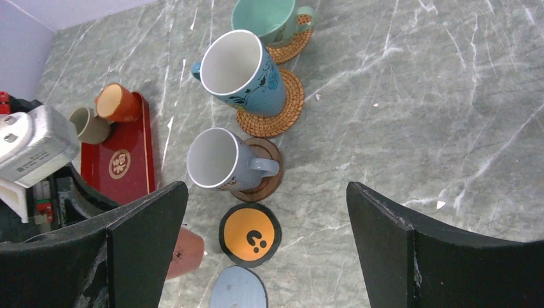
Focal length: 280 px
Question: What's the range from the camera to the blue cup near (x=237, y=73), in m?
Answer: 0.353

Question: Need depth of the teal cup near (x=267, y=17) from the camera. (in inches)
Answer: 16.2

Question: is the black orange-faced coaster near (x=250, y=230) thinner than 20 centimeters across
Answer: Yes

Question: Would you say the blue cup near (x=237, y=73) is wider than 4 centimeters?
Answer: Yes

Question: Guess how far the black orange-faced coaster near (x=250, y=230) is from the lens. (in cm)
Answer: 36.4

